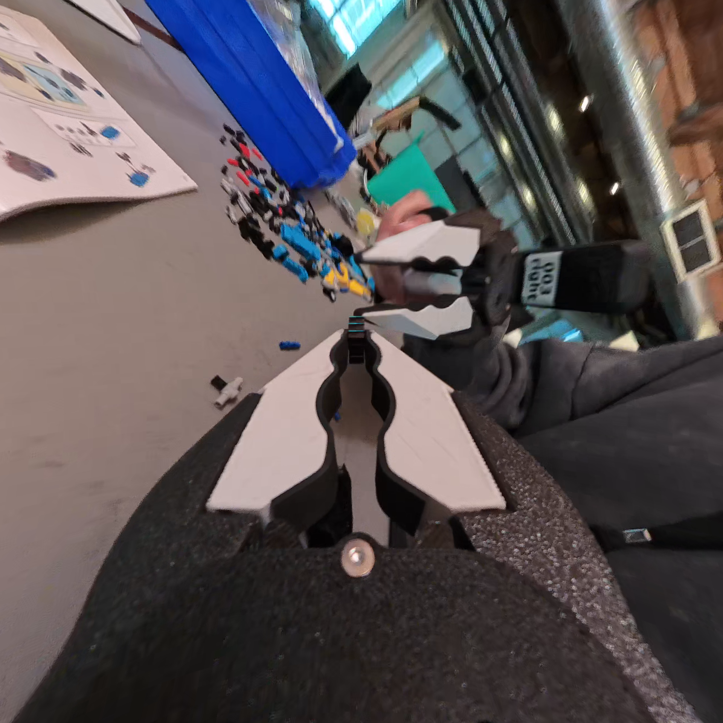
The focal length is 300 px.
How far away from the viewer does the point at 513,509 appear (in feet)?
0.207

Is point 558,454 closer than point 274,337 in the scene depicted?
No

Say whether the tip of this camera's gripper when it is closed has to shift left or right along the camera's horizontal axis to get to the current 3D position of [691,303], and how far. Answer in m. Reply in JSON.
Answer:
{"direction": "right", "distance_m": 3.441}

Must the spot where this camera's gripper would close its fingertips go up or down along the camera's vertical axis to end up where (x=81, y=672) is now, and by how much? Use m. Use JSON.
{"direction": "down", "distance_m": 0.058}

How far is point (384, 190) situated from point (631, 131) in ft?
9.808

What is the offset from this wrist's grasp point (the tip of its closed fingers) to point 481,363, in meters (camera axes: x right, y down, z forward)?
(0.139, 0.016, 0.199)

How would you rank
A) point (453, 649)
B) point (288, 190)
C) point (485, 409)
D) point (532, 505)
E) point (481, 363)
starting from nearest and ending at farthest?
point (453, 649) < point (532, 505) < point (481, 363) < point (485, 409) < point (288, 190)

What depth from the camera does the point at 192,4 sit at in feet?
1.212

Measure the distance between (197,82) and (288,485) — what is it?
539 mm

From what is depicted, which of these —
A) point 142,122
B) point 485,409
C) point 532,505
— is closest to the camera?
point 532,505

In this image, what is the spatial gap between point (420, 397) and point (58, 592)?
5.05 inches

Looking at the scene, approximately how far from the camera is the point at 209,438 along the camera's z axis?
0.079 m

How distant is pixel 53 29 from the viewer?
22.0cm

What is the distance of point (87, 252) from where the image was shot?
0.157 metres

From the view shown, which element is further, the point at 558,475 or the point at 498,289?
the point at 558,475

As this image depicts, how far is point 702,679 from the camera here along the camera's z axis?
155mm

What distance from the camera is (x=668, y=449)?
0.795 feet

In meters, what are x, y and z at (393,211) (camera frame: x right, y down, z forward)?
(0.025, -0.116, 0.234)

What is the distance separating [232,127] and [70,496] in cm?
47.0

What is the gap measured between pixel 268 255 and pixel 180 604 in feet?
0.993

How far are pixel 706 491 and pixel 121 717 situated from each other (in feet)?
1.060

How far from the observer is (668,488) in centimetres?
22.4

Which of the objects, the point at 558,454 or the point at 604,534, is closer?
the point at 604,534

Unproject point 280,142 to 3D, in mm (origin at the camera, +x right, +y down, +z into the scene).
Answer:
(-116, -313, 434)

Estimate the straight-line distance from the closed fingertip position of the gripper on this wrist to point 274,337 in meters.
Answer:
0.123

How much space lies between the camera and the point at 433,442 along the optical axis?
3.07 inches

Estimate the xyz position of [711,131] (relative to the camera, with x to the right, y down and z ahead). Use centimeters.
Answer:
(299.3, -196.7, 259.1)
